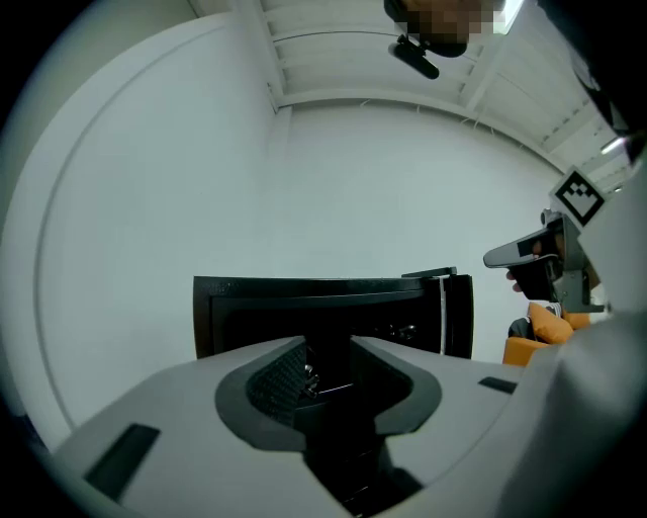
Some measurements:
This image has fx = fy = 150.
What's the range from the camera to the point at (201,221) in centimeters?
48.6
How far is the point at (201,221) to the point at (463,237) in centimeters?
147.1
From where this photo was taken, how far away is the point at (368,293) in centimeters?
18.3
Of the two, the point at (257,285) and the point at (463,237), which is closest to the camera?
point at (257,285)
Depth to the point at (413,166), please. [centimeters]
93.2
What is the depth value of the point at (430,241) in centimeters?
85.7
Estimate depth: the point at (388,222). [centimeters]
90.0
